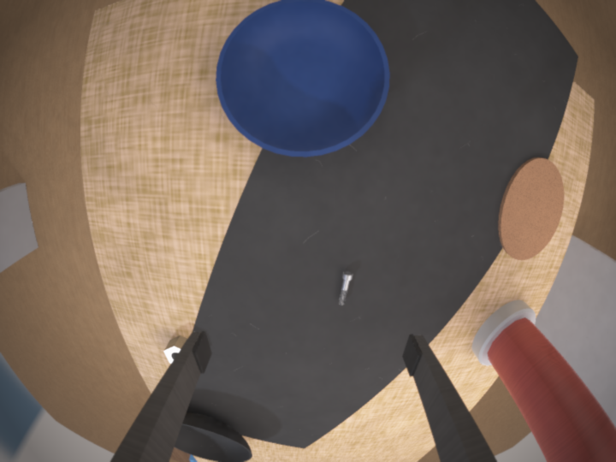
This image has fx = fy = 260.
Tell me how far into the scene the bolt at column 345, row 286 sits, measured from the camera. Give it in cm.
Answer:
19.5
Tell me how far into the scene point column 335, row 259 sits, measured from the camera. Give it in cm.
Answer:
19.4
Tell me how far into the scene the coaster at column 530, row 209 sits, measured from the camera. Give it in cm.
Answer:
17.7
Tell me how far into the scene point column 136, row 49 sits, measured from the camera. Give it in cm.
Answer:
13.0
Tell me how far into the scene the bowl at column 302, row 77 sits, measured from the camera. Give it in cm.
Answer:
14.3
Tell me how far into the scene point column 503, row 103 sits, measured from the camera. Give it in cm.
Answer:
14.8
